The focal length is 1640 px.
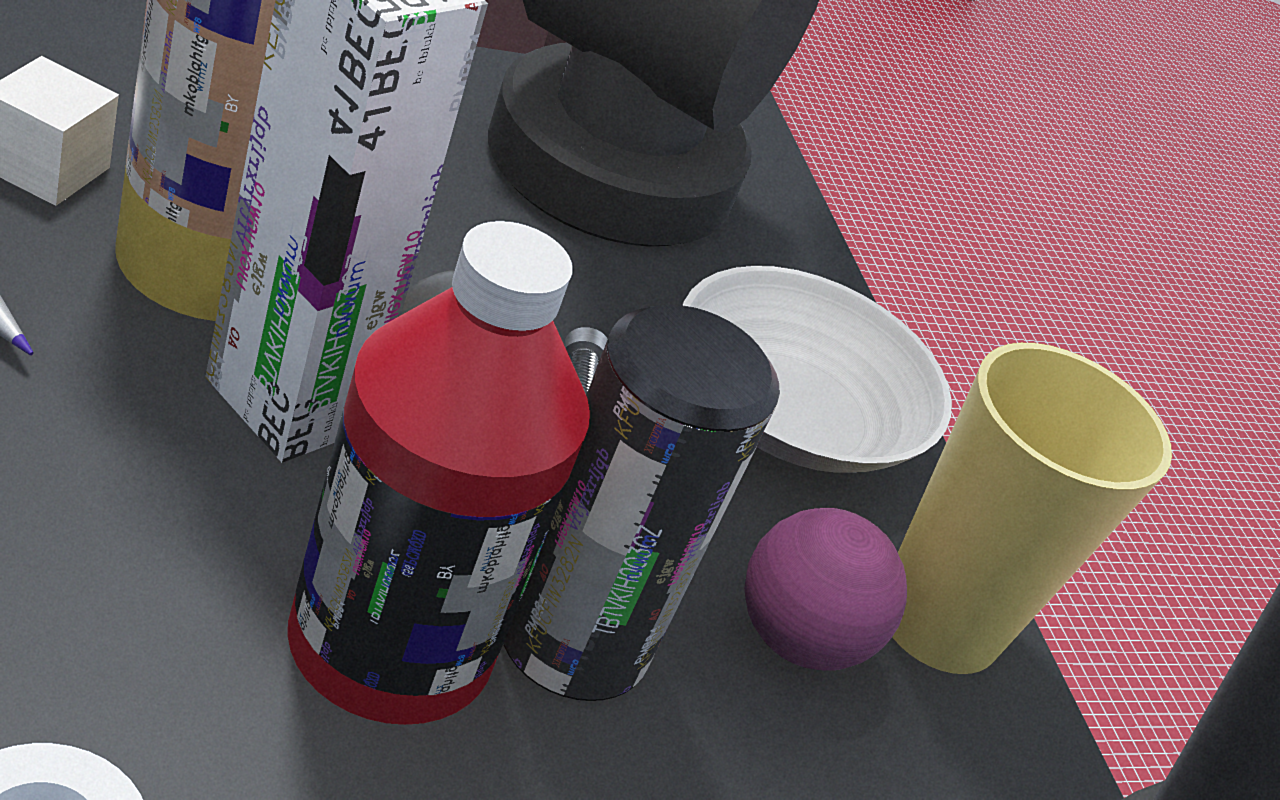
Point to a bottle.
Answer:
[441, 486]

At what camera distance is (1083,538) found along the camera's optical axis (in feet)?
1.812

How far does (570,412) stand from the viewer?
461mm

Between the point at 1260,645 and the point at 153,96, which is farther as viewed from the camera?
the point at 153,96

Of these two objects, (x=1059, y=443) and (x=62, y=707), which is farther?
(x=1059, y=443)

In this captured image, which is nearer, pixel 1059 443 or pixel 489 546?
pixel 489 546

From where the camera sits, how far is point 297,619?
0.515 meters

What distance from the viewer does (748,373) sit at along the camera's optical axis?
47.9cm

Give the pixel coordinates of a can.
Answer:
(641, 497)

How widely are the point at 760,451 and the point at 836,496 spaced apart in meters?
0.036

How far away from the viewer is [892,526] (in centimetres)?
65.9

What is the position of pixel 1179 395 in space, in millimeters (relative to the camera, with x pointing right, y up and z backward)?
(765, 6, -2330)

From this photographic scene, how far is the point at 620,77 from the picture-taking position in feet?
2.359

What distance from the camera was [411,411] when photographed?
0.443 metres

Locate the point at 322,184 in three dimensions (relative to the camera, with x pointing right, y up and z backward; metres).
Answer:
(-0.099, 0.067, -0.514)

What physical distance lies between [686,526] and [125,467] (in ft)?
0.661

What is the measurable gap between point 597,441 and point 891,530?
0.702 feet

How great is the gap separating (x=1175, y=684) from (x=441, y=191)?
1.402m

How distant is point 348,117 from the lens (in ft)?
1.621
